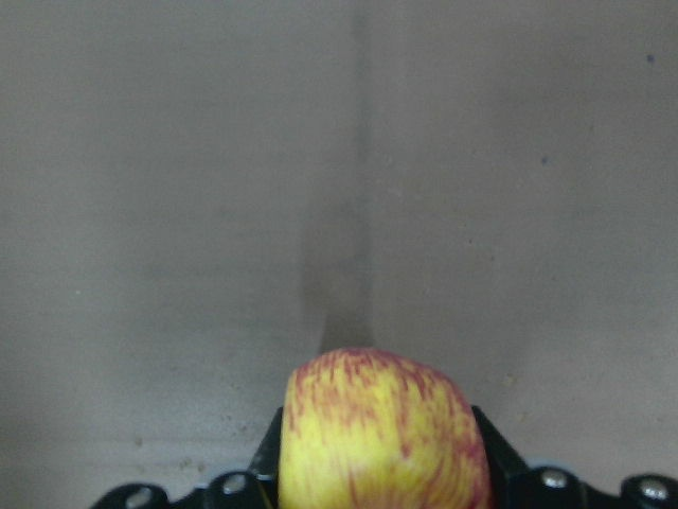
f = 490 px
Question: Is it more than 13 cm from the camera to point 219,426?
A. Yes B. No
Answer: A

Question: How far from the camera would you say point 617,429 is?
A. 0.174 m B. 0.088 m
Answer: A

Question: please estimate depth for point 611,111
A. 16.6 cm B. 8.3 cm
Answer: A

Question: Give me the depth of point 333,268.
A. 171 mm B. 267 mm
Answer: A

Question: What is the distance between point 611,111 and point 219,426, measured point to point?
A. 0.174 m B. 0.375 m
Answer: A

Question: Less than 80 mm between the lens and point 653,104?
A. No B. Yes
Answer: A

